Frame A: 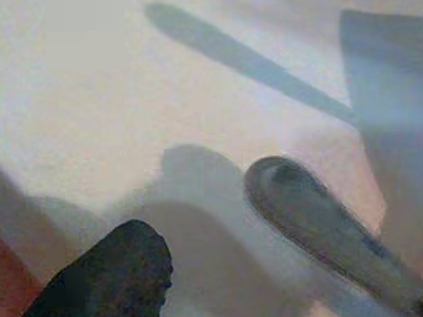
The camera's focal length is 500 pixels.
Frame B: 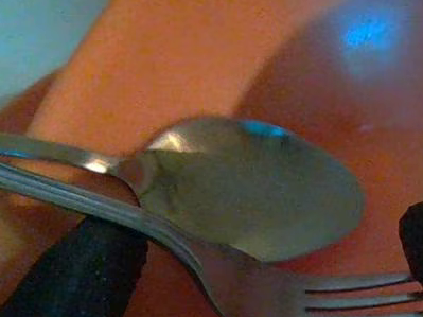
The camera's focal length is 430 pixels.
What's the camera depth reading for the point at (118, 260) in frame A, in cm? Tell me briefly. About 8.6 centimetres from the camera.
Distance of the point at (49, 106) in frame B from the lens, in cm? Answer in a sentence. That's 8.8 centimetres.
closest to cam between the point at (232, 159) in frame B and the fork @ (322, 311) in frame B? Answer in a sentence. The fork @ (322, 311) in frame B is nearer the lens.
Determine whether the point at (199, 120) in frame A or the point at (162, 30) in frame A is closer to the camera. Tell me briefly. The point at (199, 120) in frame A, I think.
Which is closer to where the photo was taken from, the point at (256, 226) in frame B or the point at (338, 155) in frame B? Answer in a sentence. The nearer one is the point at (256, 226) in frame B.
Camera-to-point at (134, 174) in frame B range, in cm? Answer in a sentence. The point at (134, 174) in frame B sits about 10.0 centimetres away.
